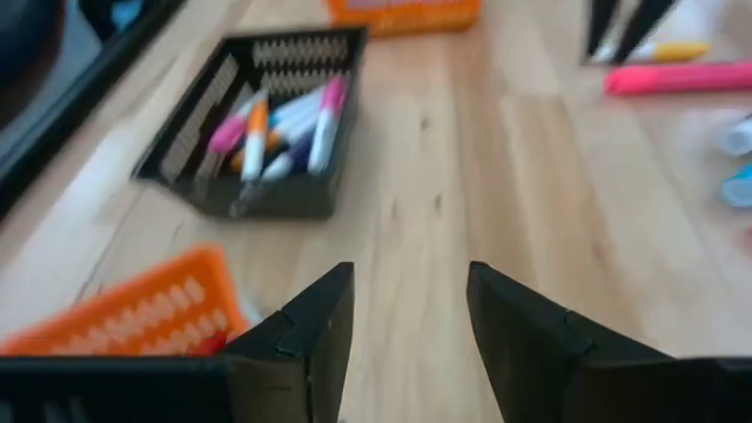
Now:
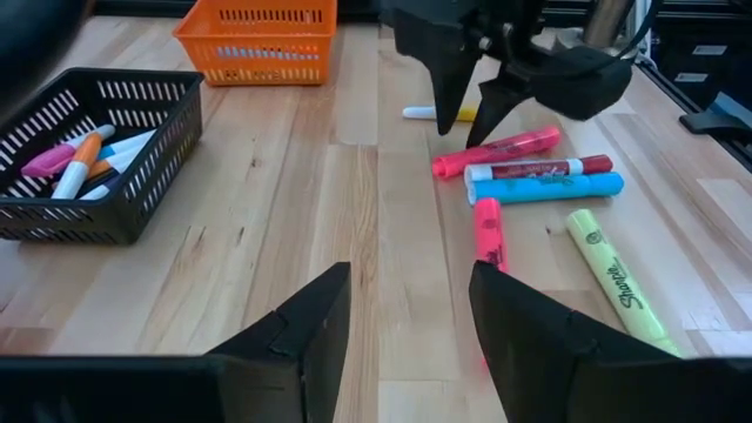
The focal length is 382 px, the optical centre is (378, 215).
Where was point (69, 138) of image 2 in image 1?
[237, 107]
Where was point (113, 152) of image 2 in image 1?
[280, 119]
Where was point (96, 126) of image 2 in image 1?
[254, 92]
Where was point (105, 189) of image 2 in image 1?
[288, 160]
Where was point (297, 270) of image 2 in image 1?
[517, 242]
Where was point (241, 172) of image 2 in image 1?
[413, 135]
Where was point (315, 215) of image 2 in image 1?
[515, 179]
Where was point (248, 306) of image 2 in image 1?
hidden
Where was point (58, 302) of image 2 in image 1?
[273, 280]
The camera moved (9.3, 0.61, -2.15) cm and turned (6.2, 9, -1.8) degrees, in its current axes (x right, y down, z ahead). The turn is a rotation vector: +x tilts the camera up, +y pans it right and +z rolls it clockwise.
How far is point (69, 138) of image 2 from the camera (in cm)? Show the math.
In image 1: (237, 107)
Lens distortion: small
Corrected for the turn = (237, 107) rotated by (-6.2, -9, 1.8) degrees = (172, 139)
Disparity in x = 172 − 69 = 103 px
Pixels from centre = 172 − 378 = -206 px
Depth = (focal length × move right − pixels from centre × move ahead) / disparity = (382 × 9.3 − (-206) × (-2.15)) / 103 = (3552.6 − 442.9) / 103 = 3109.7 / 103 = 30.2 cm
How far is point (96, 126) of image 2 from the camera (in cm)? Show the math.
In image 1: (254, 92)
Lens distortion: small
Corrected for the turn = (254, 92) rotated by (-6.2, -9, 1.8) degrees = (192, 125)
Disparity in x = 192 − 96 = 96 px
Pixels from centre = 192 − 378 = -186 px
Depth = (focal length × move right − pixels from centre × move ahead) / disparity = (382 × 9.3 − (-186) × (-2.15)) / 96 = (3552.6 − 399.9) / 96 = 3152.7 / 96 = 32.8 cm
